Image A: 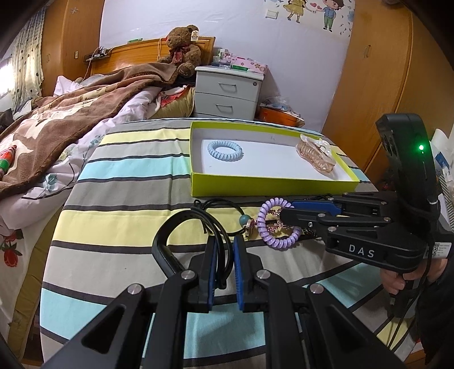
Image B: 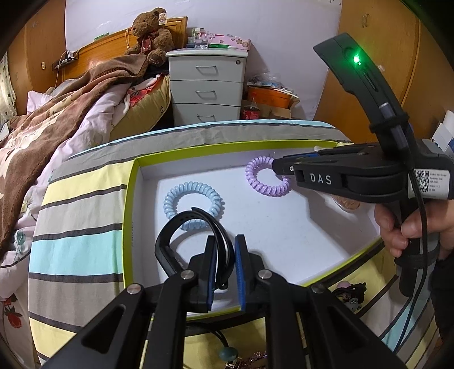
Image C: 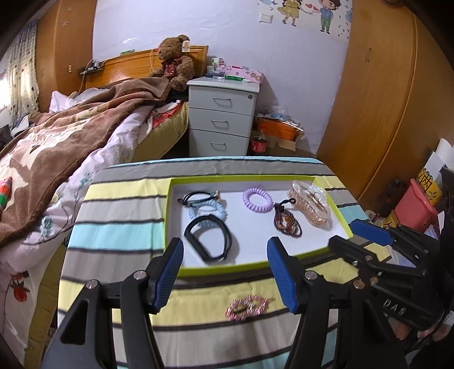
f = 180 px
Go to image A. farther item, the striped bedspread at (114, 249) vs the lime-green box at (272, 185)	lime-green box
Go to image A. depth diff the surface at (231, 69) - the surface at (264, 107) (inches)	-10
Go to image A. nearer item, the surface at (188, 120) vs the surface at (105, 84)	surface at (188, 120)
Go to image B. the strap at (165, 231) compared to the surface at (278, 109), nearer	strap at (165, 231)
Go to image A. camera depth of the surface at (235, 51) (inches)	41
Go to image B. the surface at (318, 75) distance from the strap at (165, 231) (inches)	57
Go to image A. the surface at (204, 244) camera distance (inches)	6
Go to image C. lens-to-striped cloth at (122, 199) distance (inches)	11
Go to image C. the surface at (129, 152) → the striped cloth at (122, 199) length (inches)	14
